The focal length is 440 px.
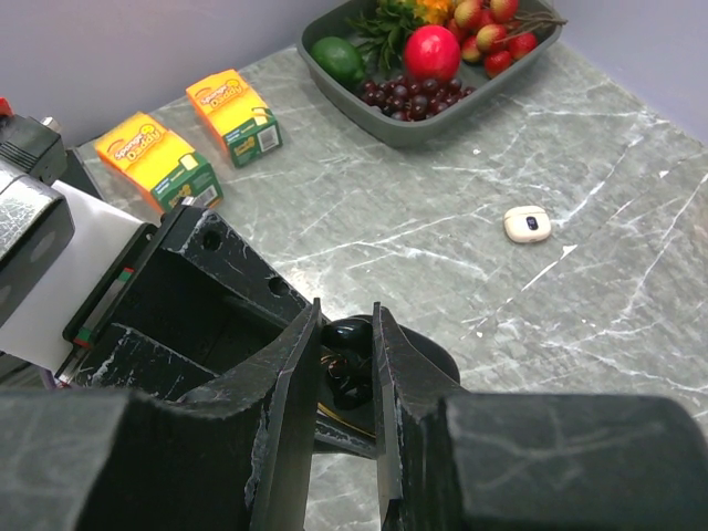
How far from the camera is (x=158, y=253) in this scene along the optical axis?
0.155 meters

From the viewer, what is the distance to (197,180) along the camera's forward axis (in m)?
0.494

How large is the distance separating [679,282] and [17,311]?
2.005 ft

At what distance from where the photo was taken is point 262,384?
0.271 feet

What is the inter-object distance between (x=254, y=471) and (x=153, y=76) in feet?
2.237

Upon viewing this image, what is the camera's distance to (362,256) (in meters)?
0.515

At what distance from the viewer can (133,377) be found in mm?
139

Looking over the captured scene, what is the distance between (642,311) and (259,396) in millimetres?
537

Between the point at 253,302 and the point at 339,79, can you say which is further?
the point at 339,79

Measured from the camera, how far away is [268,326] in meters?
0.184

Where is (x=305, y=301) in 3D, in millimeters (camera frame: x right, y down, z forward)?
(-23, 16, 182)

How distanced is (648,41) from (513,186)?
0.945ft

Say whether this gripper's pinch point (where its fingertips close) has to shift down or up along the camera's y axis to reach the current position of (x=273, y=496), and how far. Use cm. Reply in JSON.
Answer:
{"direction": "down", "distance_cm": 2.5}

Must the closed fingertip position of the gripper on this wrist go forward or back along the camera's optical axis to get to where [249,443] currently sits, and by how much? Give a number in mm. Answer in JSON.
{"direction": "back", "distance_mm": 85}

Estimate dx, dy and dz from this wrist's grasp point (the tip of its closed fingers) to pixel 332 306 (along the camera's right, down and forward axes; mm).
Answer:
(-28, 31, 337)

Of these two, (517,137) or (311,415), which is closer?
(311,415)

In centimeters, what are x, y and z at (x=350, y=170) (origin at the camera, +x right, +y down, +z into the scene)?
(-1.6, -12.1, 57.1)

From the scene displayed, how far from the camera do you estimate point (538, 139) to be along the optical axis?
0.603 metres

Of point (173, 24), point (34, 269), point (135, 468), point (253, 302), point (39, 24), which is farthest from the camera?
point (173, 24)

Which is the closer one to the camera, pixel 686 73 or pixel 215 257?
pixel 215 257

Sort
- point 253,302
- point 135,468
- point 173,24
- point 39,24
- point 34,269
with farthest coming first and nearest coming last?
point 173,24 → point 39,24 → point 253,302 → point 34,269 → point 135,468

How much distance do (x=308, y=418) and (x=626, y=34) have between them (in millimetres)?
728

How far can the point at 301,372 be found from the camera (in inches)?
4.26

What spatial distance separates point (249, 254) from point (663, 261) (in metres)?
0.538

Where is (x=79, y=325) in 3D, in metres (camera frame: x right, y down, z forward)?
(-0.096, 0.021, 0.147)

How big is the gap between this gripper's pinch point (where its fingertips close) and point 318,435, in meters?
0.054

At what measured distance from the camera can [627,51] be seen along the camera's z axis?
62.4 centimetres
